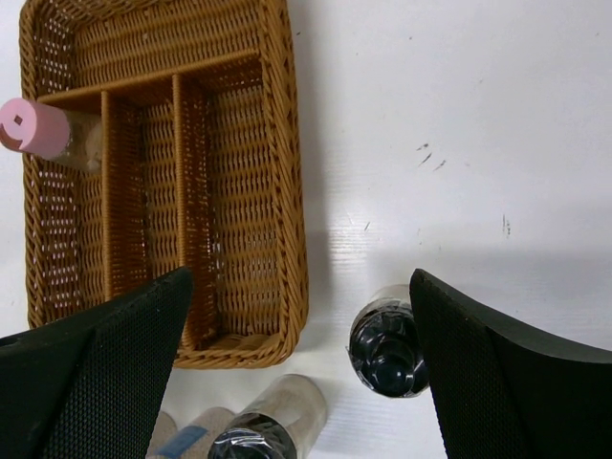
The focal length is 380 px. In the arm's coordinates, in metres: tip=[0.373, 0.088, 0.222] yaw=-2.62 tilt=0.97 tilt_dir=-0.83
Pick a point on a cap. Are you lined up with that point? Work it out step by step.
Cap: pixel (34, 128)
Going straight down, the gripper lands at: (376, 261)
Error right in the picture ≈ -0.270 m
Error up in the picture ≈ 0.114 m
Picture right, in the arm's axes = (cos(yaw), sin(yaw)) = (cos(-2.62), sin(-2.62)) = (-0.867, -0.498)
Picture up, in the arm's axes = (-sin(yaw), cos(yaw)) = (0.498, -0.867)
Move = error right * picture right + error up * picture up = -0.270 * (-0.867, -0.498) + 0.114 * (0.498, -0.867) = (0.291, 0.036) m
Target = tip + move = (0.373, 0.088) + (0.291, 0.036) = (0.664, 0.124) m
Length of the move = sqrt(0.291^2 + 0.036^2) = 0.293 m
Lined up (within 0.02 m)? 0.293 >= 0.02, so no
